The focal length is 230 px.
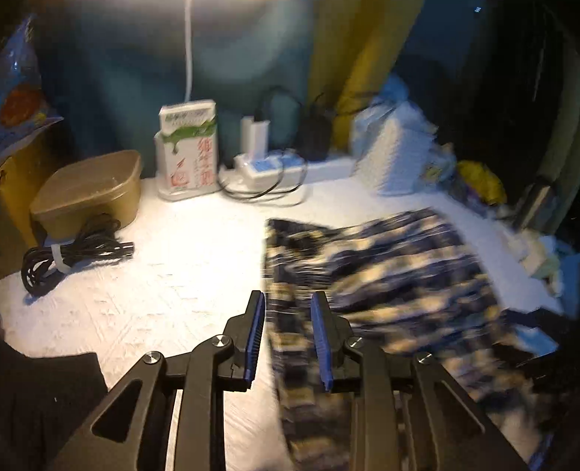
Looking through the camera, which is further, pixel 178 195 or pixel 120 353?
pixel 178 195

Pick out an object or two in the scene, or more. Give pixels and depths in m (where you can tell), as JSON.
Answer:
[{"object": "coiled black cable", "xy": [67, 251]}, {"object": "pants", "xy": [382, 284], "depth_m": 0.162}, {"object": "white textured table", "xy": [170, 270], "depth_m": 0.195}, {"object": "carton", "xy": [186, 151], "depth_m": 0.238}, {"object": "tan lidded box", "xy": [88, 187]}, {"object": "power strip", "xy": [263, 166], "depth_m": 0.308}]

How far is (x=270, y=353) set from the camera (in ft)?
0.509

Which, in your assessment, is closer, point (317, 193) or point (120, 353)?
point (120, 353)

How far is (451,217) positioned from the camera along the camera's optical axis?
1.111ft

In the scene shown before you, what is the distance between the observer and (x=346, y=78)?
0.925ft

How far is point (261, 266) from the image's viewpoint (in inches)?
8.55

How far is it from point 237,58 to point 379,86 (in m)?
0.232

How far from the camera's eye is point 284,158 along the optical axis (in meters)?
0.330

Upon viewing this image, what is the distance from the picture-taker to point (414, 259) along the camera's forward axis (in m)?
0.176

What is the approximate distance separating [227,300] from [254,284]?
0.029 meters

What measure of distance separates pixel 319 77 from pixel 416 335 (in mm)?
339

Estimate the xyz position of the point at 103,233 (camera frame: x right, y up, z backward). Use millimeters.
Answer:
(-201, 4, -187)

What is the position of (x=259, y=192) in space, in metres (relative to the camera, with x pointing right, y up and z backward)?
(-0.040, 0.056, -0.298)

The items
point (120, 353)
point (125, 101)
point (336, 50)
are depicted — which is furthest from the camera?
point (336, 50)

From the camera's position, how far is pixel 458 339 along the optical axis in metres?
0.142

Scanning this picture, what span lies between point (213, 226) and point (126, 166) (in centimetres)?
14.0

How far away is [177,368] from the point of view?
0.065 metres
